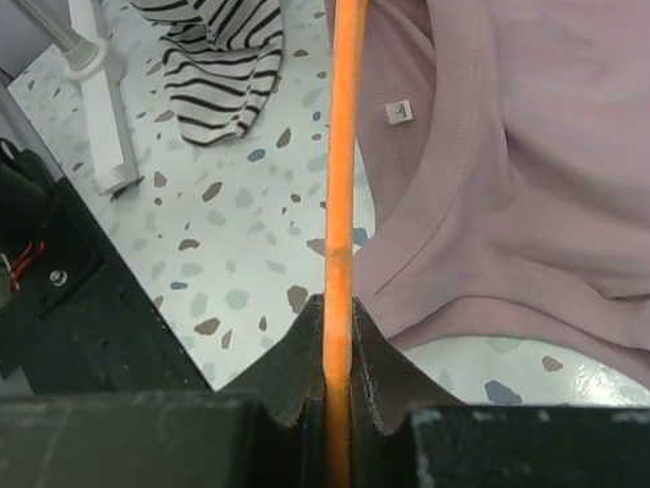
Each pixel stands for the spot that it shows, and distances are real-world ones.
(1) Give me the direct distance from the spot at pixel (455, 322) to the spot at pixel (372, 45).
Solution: 17.6 cm
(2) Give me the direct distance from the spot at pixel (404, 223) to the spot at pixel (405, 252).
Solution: 1.7 cm
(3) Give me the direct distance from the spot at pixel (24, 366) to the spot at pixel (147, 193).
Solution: 16.5 cm
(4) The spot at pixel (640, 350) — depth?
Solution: 25.1 cm
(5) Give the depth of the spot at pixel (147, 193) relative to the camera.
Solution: 44.6 cm
